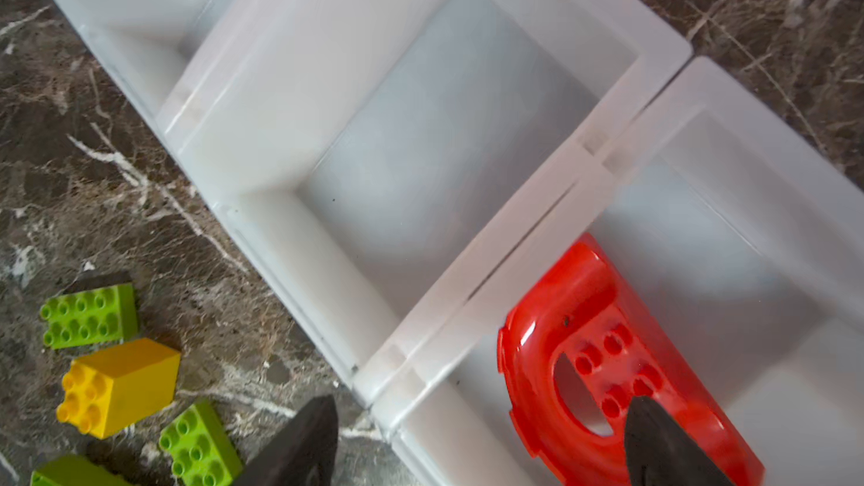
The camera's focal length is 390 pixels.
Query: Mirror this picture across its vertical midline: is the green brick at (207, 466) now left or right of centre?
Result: right
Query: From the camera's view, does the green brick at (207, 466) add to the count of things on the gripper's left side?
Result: yes
